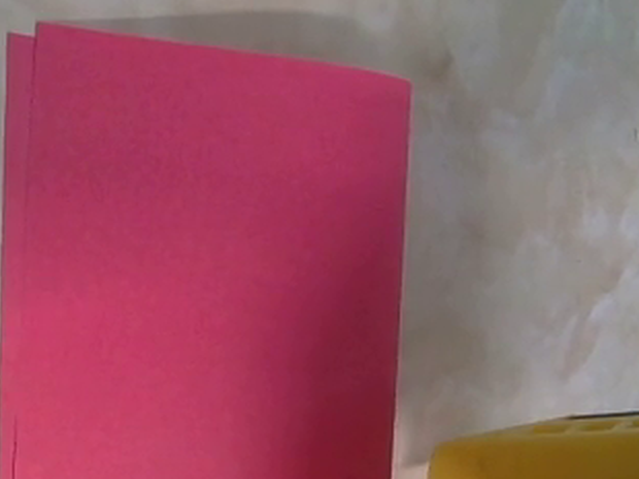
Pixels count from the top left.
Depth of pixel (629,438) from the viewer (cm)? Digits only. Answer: 17.7
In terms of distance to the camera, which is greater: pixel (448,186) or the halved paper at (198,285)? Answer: pixel (448,186)
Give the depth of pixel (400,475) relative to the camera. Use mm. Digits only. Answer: 218
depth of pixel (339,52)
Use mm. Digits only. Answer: 194
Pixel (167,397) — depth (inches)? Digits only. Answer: 5.7
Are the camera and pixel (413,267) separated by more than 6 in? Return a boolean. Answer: True
